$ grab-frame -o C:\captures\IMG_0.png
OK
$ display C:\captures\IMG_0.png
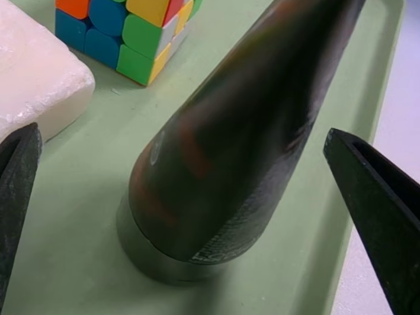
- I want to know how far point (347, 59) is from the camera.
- Approximately 10.6 inches.
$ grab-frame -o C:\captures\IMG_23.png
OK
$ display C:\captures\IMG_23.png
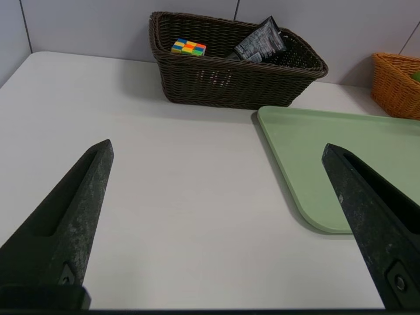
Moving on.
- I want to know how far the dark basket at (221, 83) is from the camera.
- Approximately 18.3 inches.
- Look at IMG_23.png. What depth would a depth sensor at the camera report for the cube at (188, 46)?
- Approximately 20.3 inches.
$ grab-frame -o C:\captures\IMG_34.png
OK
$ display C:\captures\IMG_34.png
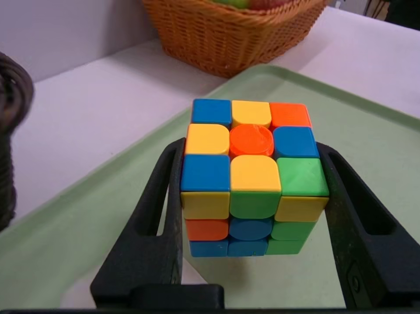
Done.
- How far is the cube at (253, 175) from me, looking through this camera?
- Approximately 4.5 inches.
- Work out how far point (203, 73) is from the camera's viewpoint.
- Approximately 14.0 inches.
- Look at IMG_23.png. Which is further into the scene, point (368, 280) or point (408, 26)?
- Point (408, 26).
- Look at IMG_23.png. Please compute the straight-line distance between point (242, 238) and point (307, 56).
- Approximately 14.8 inches.
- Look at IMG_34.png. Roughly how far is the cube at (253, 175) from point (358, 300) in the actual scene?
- Approximately 2.2 inches.
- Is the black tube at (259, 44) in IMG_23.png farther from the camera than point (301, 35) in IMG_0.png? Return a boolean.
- True
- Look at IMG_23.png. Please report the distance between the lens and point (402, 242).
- Approximately 3.1 inches.
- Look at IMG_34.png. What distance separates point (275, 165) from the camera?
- Approximately 4.6 inches.
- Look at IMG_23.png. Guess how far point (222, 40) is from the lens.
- Approximately 22.6 inches.
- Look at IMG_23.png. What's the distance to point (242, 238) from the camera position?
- Approximately 12.1 inches.
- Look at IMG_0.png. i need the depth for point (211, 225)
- Approximately 3.8 inches.
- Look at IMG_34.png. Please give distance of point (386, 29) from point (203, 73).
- Approximately 16.7 inches.
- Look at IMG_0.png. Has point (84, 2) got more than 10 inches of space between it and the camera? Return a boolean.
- False
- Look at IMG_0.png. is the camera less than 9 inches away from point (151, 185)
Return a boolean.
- True
